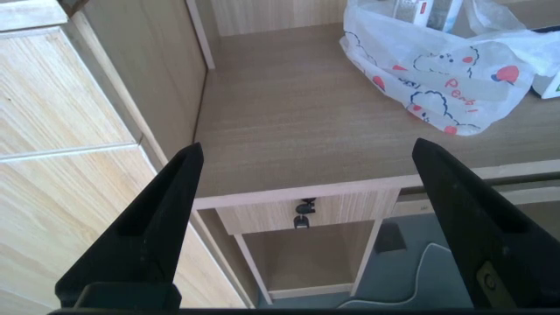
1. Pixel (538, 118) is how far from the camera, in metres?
0.443 metres
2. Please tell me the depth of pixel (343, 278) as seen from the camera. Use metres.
0.832 metres
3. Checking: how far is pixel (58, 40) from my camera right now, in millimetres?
219 millimetres
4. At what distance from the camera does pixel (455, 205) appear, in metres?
0.099 metres
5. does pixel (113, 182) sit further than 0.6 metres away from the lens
nope
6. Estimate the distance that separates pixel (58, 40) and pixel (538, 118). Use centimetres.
61.6 centimetres
